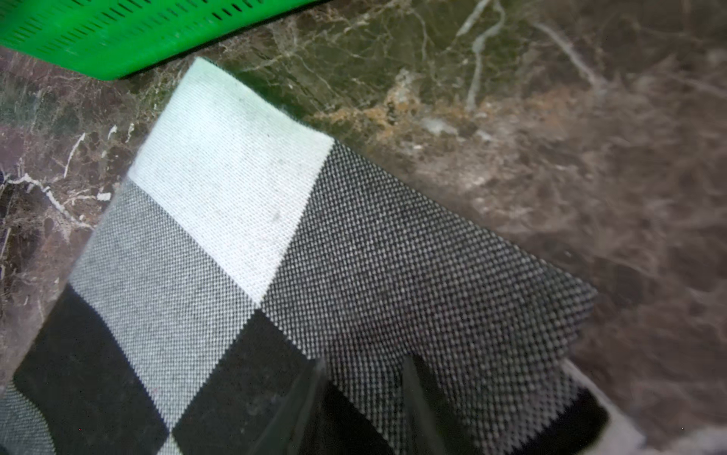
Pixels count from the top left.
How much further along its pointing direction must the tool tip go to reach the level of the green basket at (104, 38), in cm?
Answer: Roughly 12.4 cm
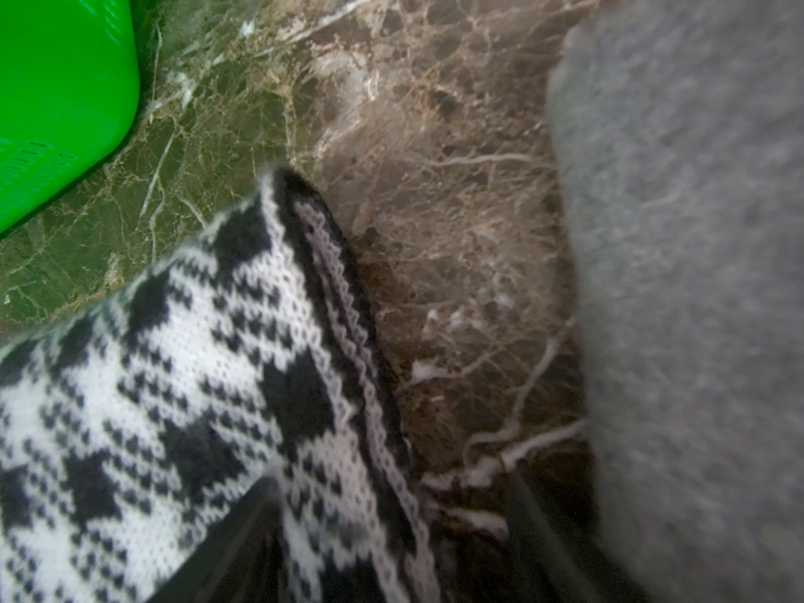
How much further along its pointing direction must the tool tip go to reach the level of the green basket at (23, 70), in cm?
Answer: Roughly 9.1 cm
